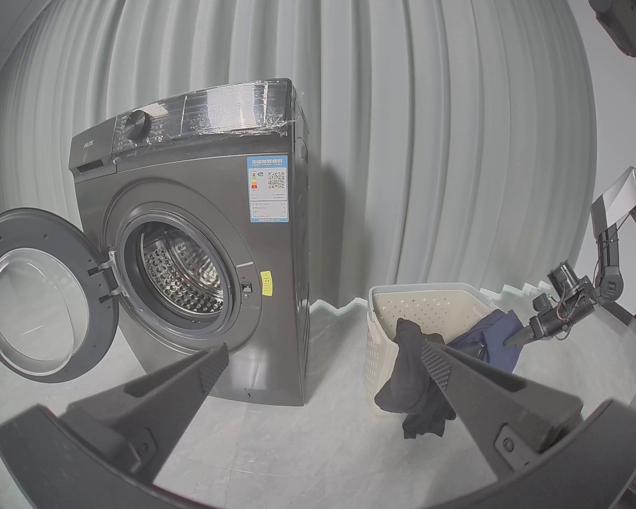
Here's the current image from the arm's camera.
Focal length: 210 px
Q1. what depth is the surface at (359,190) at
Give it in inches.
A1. 34.0 in.

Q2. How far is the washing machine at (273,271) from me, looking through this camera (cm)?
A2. 38.5 cm.

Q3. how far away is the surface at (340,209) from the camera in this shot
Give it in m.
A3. 0.864 m.

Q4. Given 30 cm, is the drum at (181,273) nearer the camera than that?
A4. No.

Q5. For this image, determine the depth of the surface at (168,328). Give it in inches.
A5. 18.4 in.

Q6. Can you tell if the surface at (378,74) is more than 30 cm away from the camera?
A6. Yes.

